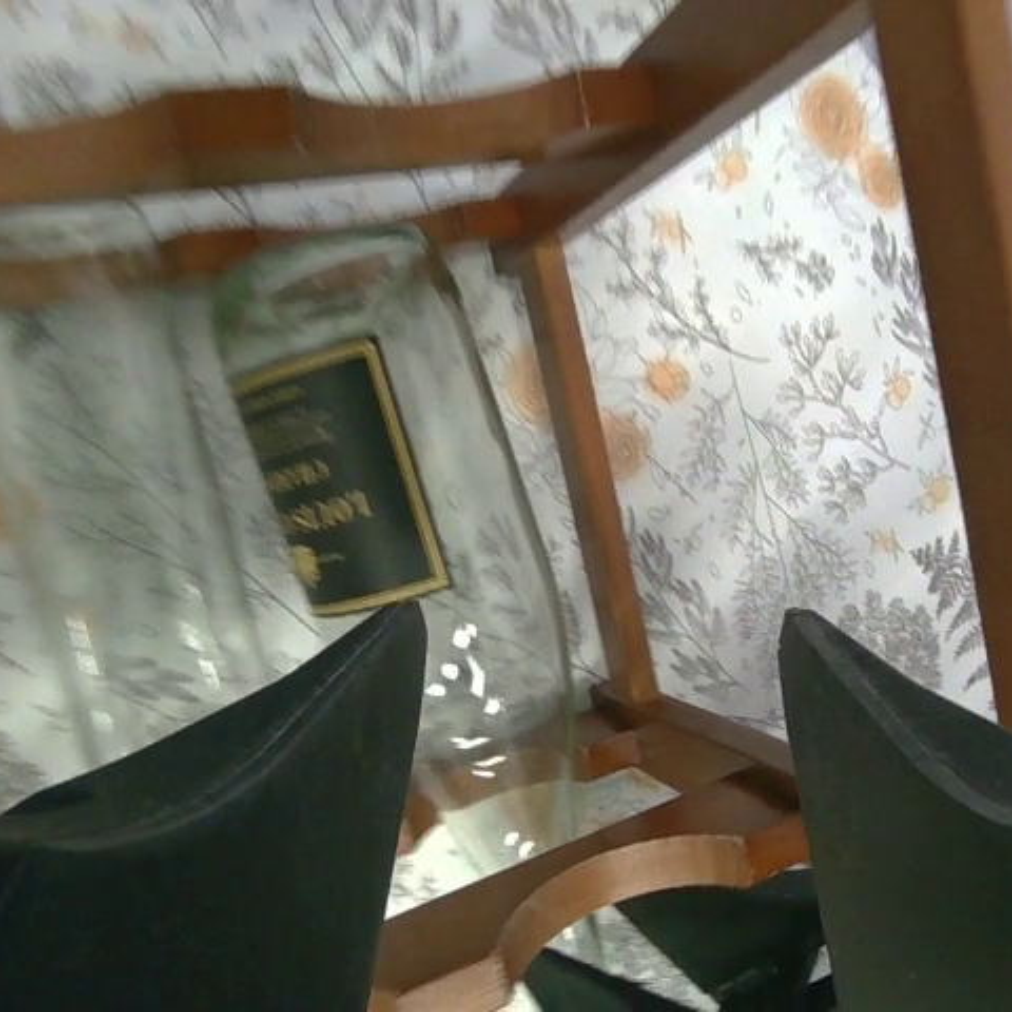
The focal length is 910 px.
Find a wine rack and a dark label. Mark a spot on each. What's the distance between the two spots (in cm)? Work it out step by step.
Wine rack: at (987, 380), depth ≈ 16.2 cm
Dark label: at (344, 477), depth ≈ 27.6 cm
Difference across the image ≈ 15.0 cm
Depth difference = 27.6 - 16.2 = 11.4 cm
Distance = sqrt(difference across the image^2 + depth difference^2) = sqrt(15.0^2 + 11.4^2) = 18.8 cm
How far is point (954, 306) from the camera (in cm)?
16.5
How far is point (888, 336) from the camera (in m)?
0.46
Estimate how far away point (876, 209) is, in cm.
45.7
